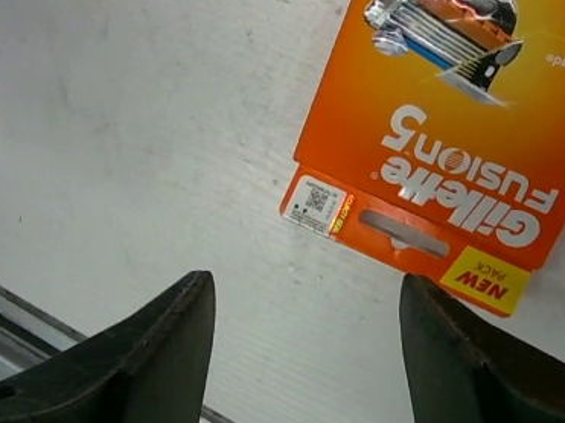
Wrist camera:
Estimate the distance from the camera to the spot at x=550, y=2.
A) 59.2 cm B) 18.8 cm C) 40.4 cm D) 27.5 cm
B
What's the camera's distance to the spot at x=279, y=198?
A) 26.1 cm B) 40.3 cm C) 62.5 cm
A
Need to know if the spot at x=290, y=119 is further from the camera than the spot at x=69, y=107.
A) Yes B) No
B
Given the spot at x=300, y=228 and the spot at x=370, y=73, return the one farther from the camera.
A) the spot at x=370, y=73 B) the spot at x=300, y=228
B
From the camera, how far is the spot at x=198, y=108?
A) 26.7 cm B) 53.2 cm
A
